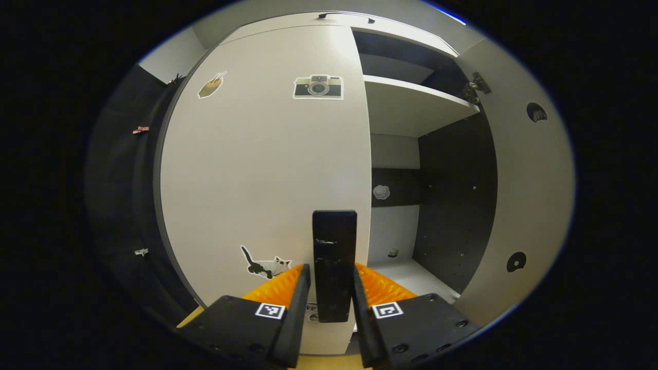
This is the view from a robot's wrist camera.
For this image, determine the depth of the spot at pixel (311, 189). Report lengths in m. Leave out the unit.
0.142

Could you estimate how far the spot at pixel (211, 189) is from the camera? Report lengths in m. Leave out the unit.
0.140

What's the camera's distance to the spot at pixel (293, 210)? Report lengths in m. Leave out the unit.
0.142

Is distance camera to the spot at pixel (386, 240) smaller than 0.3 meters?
No

